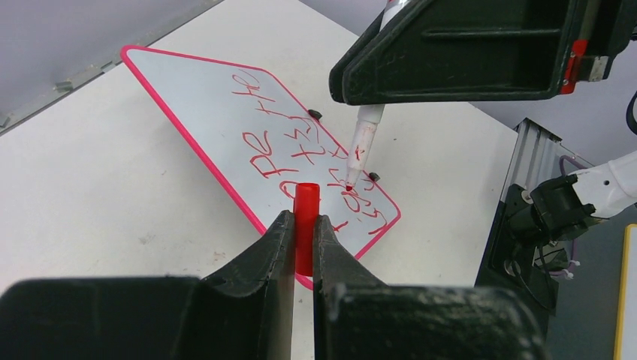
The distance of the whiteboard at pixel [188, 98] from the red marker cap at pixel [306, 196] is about 29 cm.
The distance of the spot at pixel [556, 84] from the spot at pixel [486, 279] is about 48 cm.
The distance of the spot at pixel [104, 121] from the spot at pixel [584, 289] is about 85 cm.
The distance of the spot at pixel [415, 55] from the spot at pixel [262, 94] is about 41 cm.
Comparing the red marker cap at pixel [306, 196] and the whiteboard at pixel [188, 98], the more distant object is the whiteboard.
